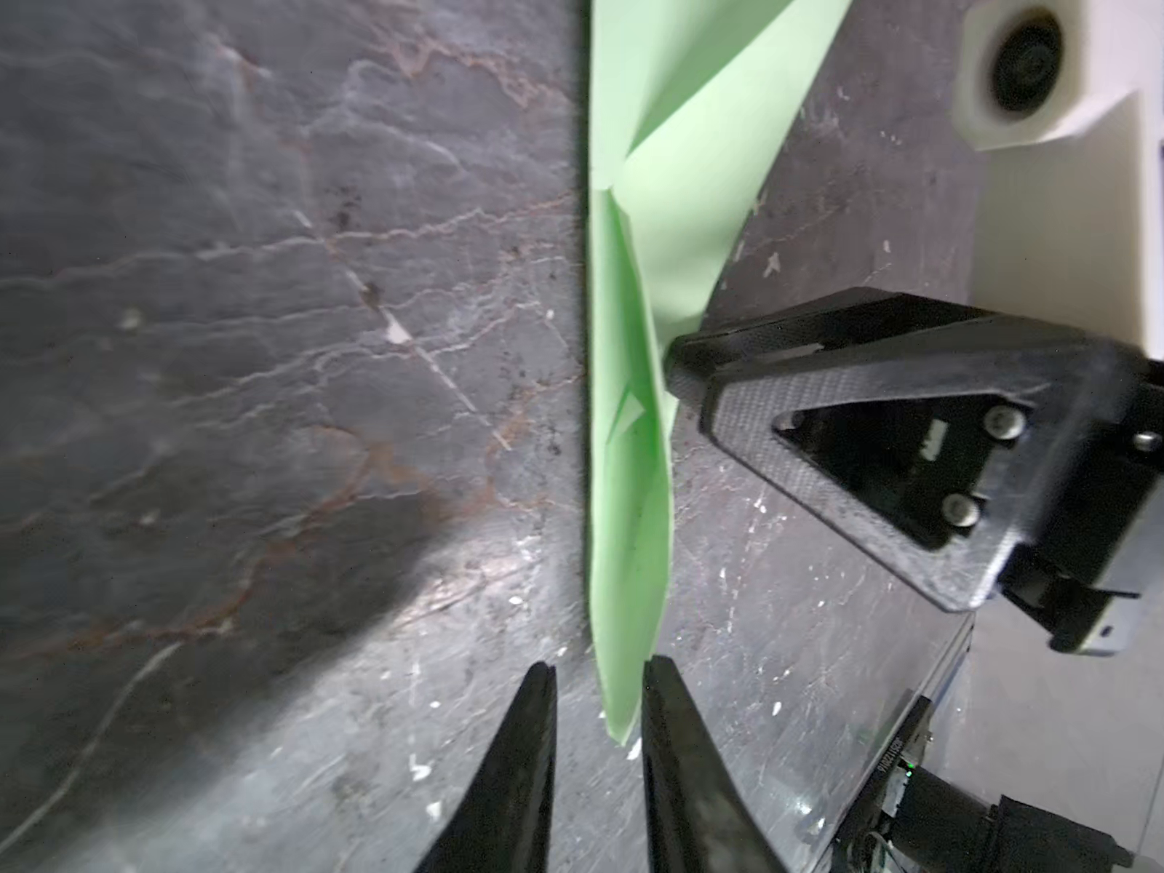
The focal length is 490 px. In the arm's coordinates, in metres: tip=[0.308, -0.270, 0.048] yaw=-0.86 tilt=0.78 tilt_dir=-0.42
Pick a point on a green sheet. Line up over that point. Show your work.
Green sheet: at (663, 77)
Spot straight below the gripper: (498, 614)
Gap right in the picture ≈ 0.044 m
Gap up in the picture ≈ 0.123 m
Picture right, in the arm's axes = (cos(yaw), sin(yaw)) = (cos(-0.86), sin(-0.86)) = (0.652, -0.758)
Picture up, in the arm's axes = (-sin(yaw), cos(yaw)) = (0.758, 0.652)
Move = gap right × picture right + gap up × picture up = 0.044 × (0.652, -0.758) + 0.123 × (0.758, 0.652) = (0.122, 0.047) m
New position = tip + move = (0.308, -0.270) + (0.122, 0.047) = (0.430, -0.223) m
Distance to move = √(0.122² + 0.047²) = 0.131 m
Already lined up (within 0.02 m)? 0.131 ≥ 0.02, so no
